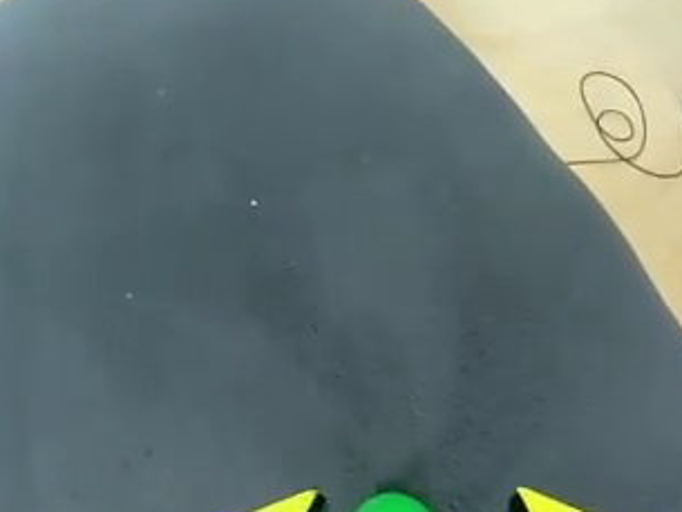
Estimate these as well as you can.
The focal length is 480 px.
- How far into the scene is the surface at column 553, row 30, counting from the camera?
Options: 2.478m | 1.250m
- 1.250m
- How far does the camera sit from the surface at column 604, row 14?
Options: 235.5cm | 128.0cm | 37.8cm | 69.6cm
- 128.0cm
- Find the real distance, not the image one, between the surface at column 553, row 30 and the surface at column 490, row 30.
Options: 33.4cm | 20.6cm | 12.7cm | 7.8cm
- 20.6cm
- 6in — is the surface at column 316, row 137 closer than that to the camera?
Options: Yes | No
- No
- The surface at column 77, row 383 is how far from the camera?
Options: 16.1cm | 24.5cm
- 16.1cm
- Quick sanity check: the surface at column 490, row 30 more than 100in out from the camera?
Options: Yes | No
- No
